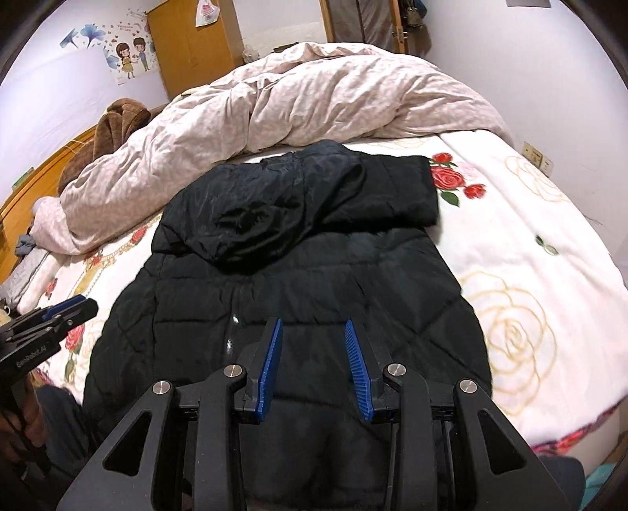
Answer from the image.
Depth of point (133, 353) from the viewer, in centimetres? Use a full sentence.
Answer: From the lens, point (133, 353) is about 23.8 centimetres away.
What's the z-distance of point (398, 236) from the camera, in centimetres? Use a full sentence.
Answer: Point (398, 236) is at a depth of 29.5 centimetres.
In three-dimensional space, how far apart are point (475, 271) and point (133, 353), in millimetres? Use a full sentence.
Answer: distance from point (475, 271) to point (133, 353) is roughly 463 millimetres
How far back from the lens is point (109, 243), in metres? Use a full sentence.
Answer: In this image, the depth of point (109, 243) is roughly 0.530 metres.
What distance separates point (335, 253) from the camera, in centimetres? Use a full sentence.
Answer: From where the picture was taken, point (335, 253) is about 29.3 centimetres away.
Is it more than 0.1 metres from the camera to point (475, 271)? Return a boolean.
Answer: True
